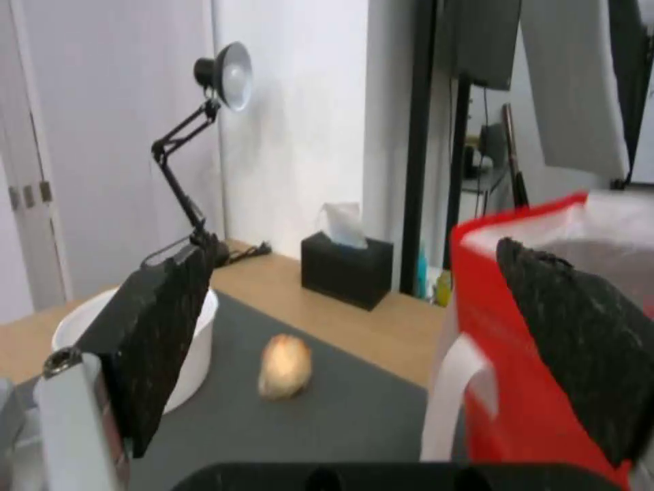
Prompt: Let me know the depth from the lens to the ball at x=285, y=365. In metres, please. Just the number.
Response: 0.522

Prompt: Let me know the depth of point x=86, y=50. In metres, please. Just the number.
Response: 0.992

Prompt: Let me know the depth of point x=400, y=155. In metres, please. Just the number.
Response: 1.013

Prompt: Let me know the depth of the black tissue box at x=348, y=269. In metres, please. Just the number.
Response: 0.775

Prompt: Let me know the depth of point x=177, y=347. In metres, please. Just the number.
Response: 0.093

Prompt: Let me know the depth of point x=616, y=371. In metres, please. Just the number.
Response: 0.075

